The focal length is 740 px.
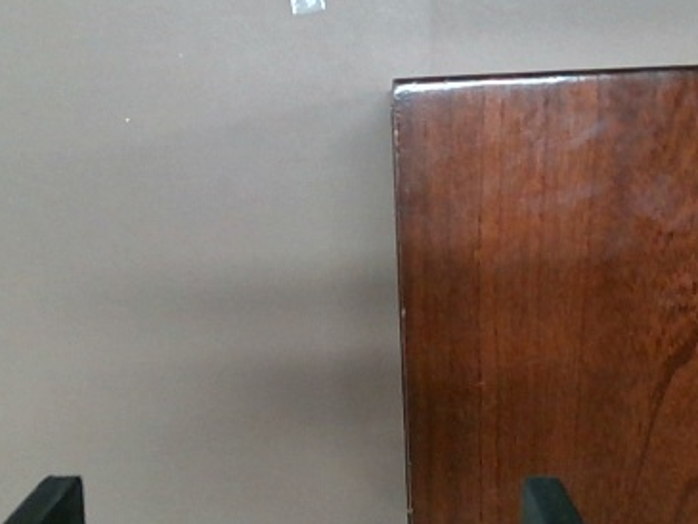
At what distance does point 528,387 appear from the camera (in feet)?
1.22

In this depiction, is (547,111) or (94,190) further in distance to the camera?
(94,190)

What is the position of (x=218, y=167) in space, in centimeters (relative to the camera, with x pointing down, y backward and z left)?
(-7.2, -55.9, 9.8)

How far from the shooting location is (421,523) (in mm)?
388

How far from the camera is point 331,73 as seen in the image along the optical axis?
0.54m

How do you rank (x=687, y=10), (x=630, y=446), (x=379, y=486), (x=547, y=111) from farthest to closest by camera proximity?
(x=379, y=486) > (x=687, y=10) > (x=630, y=446) > (x=547, y=111)

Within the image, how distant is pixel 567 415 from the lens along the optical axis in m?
0.37

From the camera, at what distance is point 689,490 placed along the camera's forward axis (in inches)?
14.95

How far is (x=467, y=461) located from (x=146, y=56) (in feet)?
1.21

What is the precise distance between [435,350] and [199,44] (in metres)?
0.31

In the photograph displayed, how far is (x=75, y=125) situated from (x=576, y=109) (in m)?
0.38

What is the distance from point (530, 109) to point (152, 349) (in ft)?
1.21

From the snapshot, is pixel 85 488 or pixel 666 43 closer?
pixel 666 43

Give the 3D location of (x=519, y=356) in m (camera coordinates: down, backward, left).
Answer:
(0.046, -0.368, -0.084)

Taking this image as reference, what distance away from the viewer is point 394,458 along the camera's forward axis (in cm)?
59.8

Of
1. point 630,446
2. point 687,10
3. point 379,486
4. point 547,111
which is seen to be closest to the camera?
point 547,111

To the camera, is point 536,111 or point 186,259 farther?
point 186,259

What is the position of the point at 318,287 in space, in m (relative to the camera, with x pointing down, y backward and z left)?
(0.019, -0.575, 0.024)

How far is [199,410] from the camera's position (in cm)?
59.6

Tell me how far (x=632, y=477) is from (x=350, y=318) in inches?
9.96

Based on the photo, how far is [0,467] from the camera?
24.09 inches

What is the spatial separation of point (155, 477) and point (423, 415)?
31.8 centimetres

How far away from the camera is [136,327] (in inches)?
23.04
